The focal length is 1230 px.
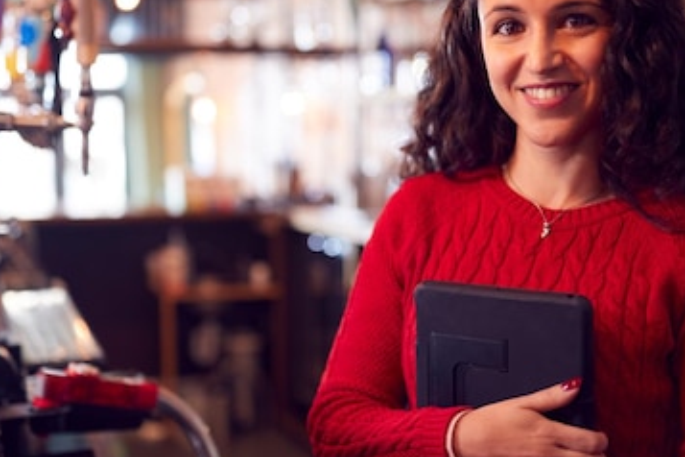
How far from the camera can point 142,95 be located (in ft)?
39.2

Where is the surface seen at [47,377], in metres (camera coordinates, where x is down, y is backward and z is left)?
(0.20, -1.66, 0.40)

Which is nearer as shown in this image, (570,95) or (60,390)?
(570,95)

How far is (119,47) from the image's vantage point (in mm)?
5764

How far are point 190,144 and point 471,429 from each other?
34.8ft

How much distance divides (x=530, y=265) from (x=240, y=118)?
9.07m

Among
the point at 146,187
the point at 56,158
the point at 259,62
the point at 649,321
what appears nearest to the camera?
the point at 649,321

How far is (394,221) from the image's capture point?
1490 millimetres

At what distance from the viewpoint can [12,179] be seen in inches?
497

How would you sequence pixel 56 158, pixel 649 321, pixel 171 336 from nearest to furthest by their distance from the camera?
pixel 649 321
pixel 171 336
pixel 56 158

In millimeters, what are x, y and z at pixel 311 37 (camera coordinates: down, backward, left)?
(-1015, -6562, 162)

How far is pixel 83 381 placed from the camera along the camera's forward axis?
1657mm

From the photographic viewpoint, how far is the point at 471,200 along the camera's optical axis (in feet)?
4.81

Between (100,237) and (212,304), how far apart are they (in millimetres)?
655

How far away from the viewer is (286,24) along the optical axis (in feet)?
24.2

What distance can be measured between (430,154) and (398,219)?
0.14 metres

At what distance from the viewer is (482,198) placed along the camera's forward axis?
4.78 feet

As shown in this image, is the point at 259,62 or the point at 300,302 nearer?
the point at 300,302

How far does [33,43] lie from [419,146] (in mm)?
1225

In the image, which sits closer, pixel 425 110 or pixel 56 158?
pixel 425 110

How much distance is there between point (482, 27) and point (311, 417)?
493 mm

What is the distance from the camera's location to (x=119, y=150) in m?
12.2

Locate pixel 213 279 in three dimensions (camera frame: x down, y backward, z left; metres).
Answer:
(0.25, -6.05, 0.63)
